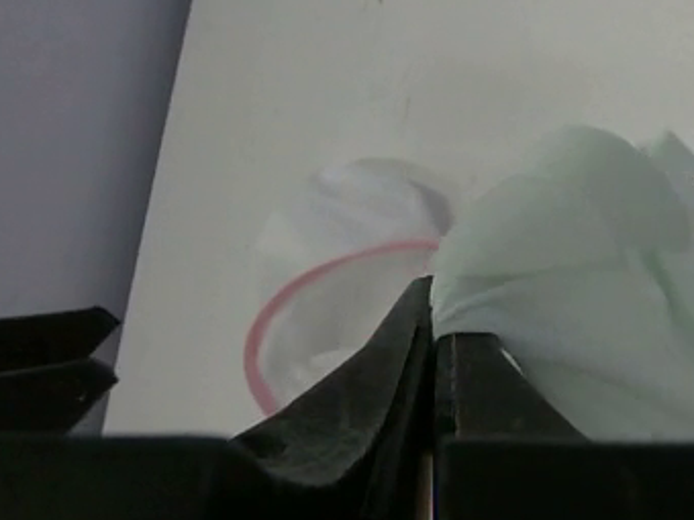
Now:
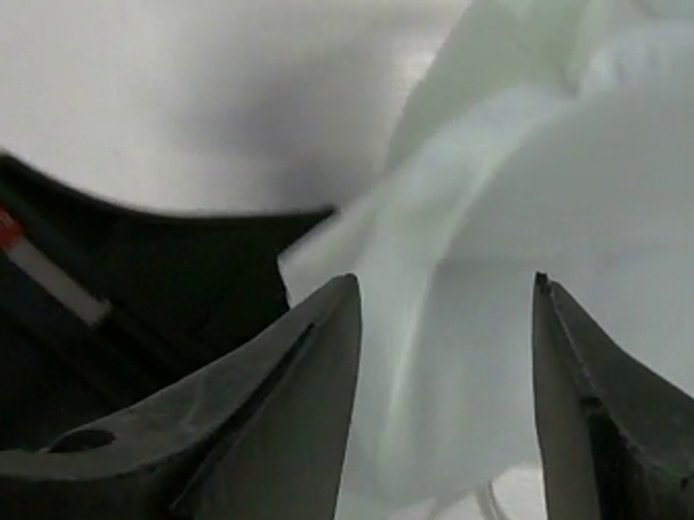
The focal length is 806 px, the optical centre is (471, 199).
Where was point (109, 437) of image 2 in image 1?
on the gripper
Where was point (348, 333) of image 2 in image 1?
on the gripper
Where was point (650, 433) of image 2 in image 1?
on the gripper
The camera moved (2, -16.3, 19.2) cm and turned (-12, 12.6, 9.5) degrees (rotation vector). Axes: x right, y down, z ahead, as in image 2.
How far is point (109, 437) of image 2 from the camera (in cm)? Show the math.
Match in image 1: it moves with the camera, so can't triangulate
Estimated depth ≈ 7.6 cm
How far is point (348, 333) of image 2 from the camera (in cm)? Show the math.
Match in image 1: it moves with the camera, so can't triangulate
Estimated depth ≈ 13.5 cm
